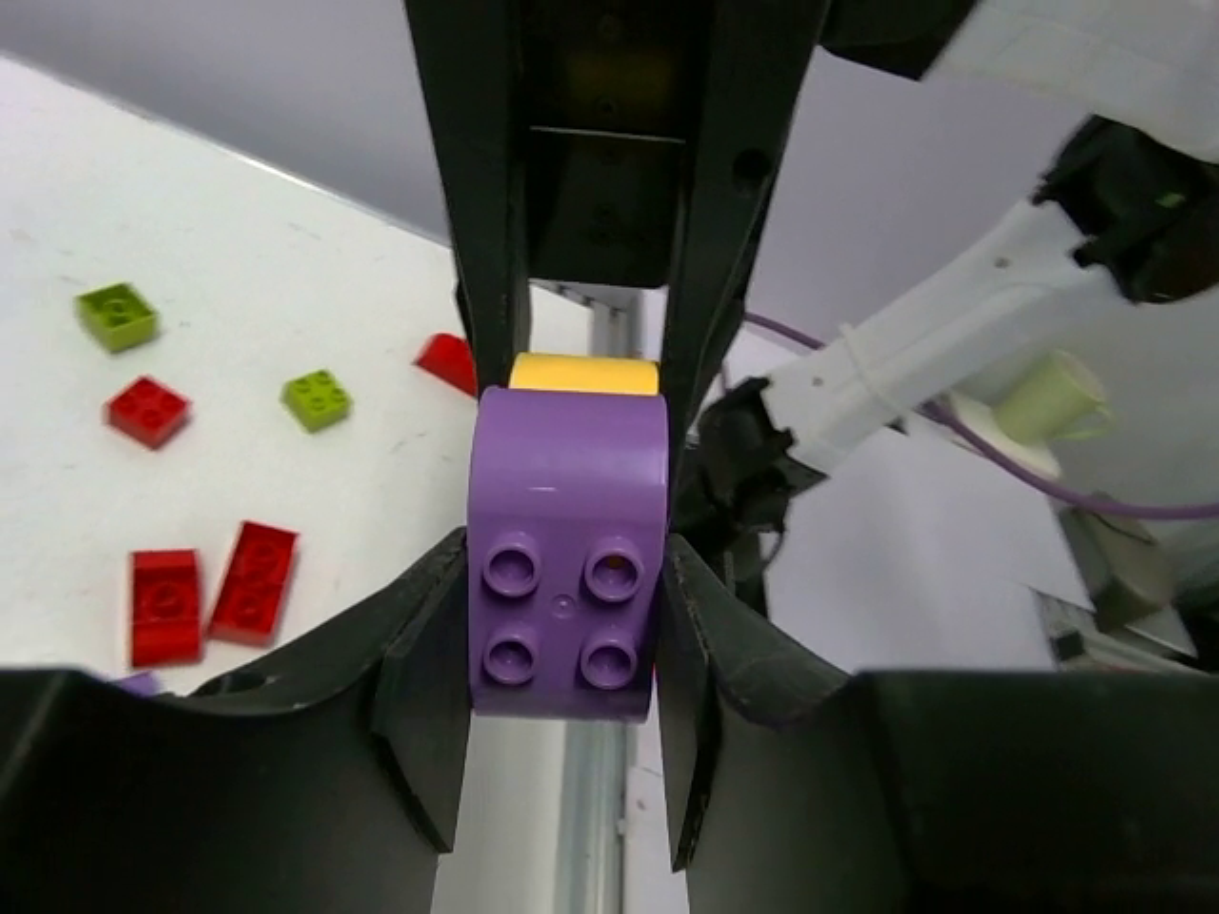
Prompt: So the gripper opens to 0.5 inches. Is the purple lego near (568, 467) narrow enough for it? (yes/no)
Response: no

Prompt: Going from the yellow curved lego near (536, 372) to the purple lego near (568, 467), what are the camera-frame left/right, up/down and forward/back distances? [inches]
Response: right by 0.3 inches / down by 0.8 inches / back by 1.5 inches

